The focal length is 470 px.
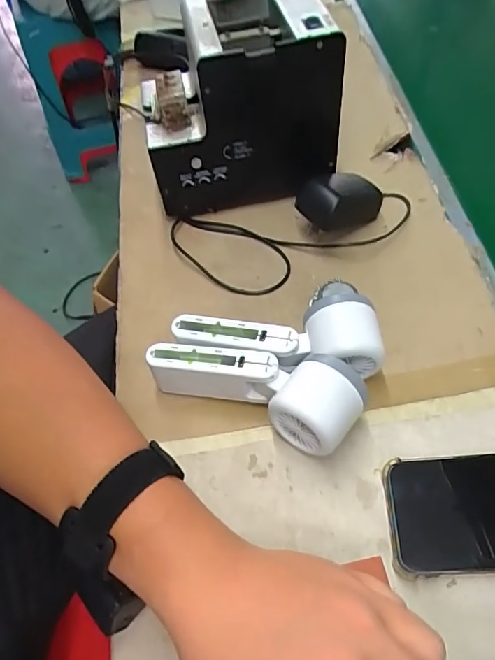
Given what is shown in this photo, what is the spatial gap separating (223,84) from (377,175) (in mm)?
208

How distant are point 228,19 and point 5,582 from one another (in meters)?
0.55

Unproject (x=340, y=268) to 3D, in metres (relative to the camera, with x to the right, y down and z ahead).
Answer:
(0.089, -0.057, 0.453)

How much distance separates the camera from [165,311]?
435 mm

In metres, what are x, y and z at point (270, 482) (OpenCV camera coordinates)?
(0.017, 0.114, 0.340)

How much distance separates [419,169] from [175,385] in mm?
360

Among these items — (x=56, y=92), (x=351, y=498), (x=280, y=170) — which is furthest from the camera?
(x=56, y=92)

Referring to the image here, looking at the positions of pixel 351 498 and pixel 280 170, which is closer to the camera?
pixel 351 498

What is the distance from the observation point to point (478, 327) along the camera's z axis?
1.318 ft

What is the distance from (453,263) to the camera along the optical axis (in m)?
0.45

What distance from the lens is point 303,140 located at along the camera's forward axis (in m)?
0.49

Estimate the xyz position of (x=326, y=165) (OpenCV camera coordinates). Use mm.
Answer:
(84, -170, 509)

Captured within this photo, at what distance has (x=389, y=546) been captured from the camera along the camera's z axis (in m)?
0.30

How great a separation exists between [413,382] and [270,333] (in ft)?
0.42

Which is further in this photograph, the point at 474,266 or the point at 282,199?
the point at 282,199

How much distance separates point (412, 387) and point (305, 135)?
271 millimetres

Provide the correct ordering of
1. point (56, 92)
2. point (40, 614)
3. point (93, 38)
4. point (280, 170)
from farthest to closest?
point (56, 92) → point (93, 38) → point (280, 170) → point (40, 614)

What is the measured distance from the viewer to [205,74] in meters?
0.41

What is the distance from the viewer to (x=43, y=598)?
39.3 centimetres

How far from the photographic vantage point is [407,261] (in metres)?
0.46

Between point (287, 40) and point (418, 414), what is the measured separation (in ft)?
1.08

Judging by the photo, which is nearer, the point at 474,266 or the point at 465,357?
the point at 465,357

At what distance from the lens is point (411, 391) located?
37.8 centimetres
